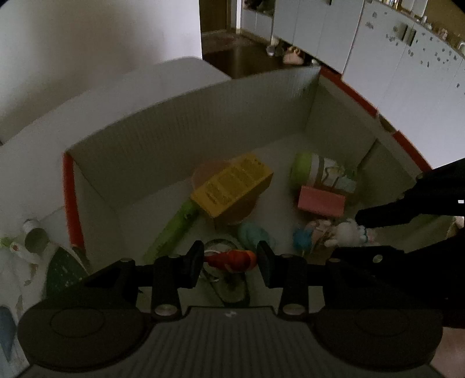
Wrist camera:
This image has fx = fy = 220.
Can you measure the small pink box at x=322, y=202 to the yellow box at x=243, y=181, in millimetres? About 84 mm.
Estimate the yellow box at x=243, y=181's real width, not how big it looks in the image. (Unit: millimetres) About 32 mm.
